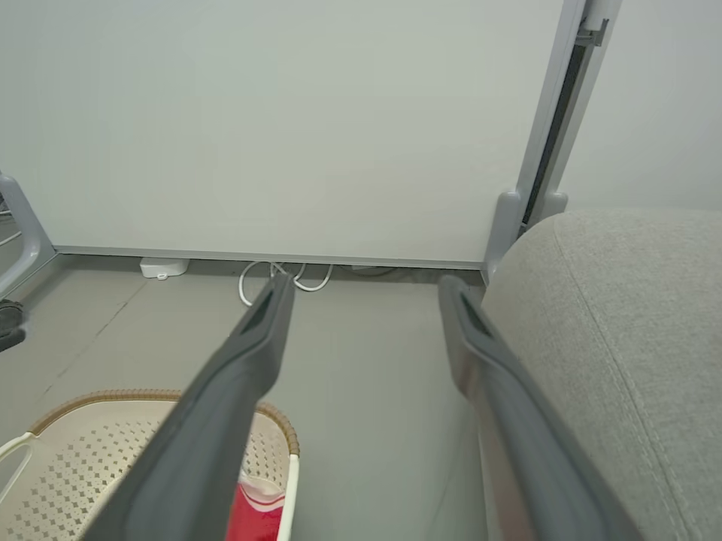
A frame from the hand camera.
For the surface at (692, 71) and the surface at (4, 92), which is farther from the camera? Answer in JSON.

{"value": "surface at (4, 92)"}

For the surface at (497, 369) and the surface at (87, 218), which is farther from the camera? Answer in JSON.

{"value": "surface at (87, 218)"}

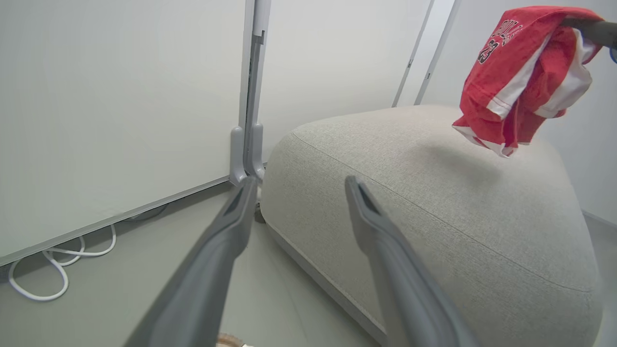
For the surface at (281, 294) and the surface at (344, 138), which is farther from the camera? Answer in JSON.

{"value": "surface at (281, 294)"}

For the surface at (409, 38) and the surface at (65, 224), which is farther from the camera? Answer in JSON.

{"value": "surface at (409, 38)"}

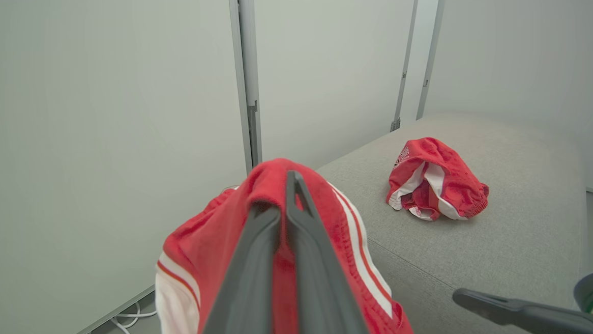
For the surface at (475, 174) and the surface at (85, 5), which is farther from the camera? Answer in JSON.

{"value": "surface at (475, 174)"}

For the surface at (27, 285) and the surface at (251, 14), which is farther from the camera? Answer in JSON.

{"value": "surface at (251, 14)"}

